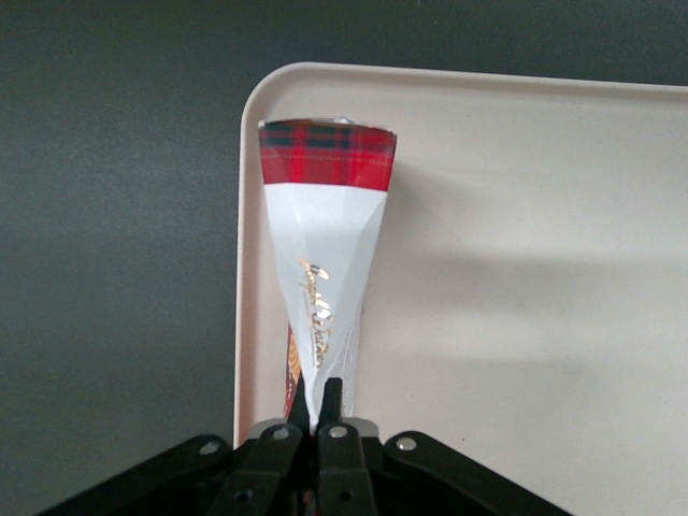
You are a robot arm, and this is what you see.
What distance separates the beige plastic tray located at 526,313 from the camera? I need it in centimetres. 23.8
